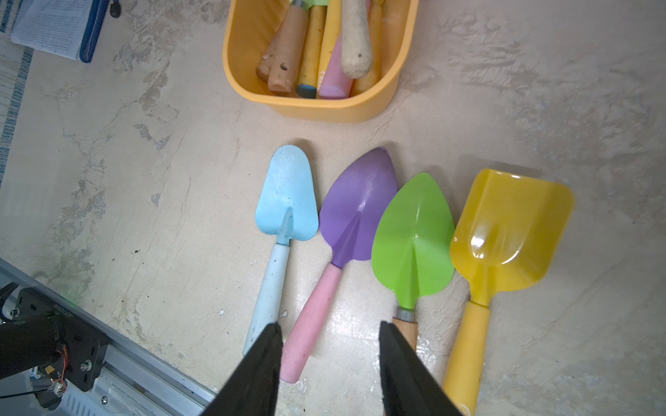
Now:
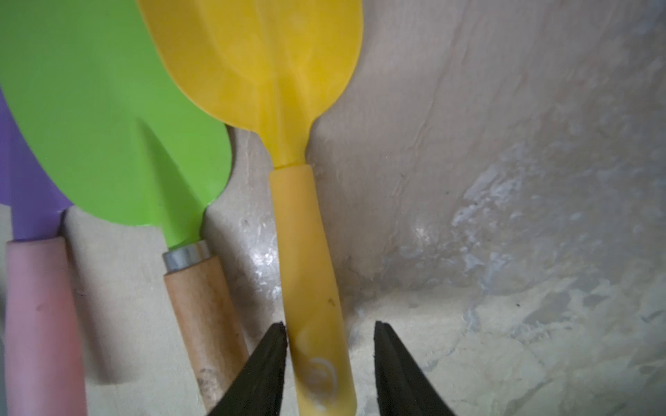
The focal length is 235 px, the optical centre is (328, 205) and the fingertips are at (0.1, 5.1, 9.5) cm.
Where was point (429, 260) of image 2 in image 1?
[532, 393]
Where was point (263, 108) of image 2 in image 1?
[476, 273]
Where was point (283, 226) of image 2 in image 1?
[469, 330]
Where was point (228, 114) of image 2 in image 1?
[459, 266]
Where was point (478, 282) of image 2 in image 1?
out of view
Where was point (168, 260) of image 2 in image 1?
[398, 312]
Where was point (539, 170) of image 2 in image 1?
[617, 380]
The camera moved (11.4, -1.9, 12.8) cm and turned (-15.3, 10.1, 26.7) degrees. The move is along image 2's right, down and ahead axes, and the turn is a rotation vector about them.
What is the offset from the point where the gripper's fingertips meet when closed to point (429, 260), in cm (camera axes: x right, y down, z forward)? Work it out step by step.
Match in image 1: (532, 393)
Lens distortion: small
With the camera's turn undone = (532, 393) rotated by (15.3, -10.1, -26.7) degrees = (488, 218)
Parallax in x = 488 − 429 = 59 px
Pixels from centre = 488 − 328 = 160 px
Depth = (focal length × move right − pixels from centre × move ahead) ÷ parallax = (235 × 11.4 − 160 × 12.8) ÷ 59 = (2679 − 2048) ÷ 59 = 631 ÷ 59 = 10.7 cm
Right of the camera ≈ 4.6 cm
Down from the camera ≈ 2.3 cm
From the fingertips = (right, down, depth) − fingertips = (4.6, 2.3, 10.7) − (0.1, 5.1, 9.5) = (4.5, -2.8, 1.2) cm
If I closed now, would that point be between the fingertips? no
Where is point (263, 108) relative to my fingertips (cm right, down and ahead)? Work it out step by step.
Match in image 1: (476, 273)
Lens distortion: small
With the camera's turn undone = (476, 273) rotated by (15.3, -10.1, -26.7) degrees = (423, 150)
Parallax in x = 423 − 263 = 160 px
Pixels from centre = 423 − 328 = 95 px
Depth = (focal length × move right − pixels from centre × move ahead) ÷ parallax = (235 × 11.4 − 95 × 12.8) ÷ 160 = (2679 − 1216) ÷ 160 = 1463 ÷ 160 = 9.1 cm
Right of the camera ≈ -2.5 cm
Down from the camera ≈ -3.5 cm
From the fingertips = (right, down, depth) − fingertips = (-2.5, -3.5, 9.1) − (0.1, 5.1, 9.5) = (-2.6, -8.6, -0.4) cm
If I closed now, would that point be between the fingertips? no
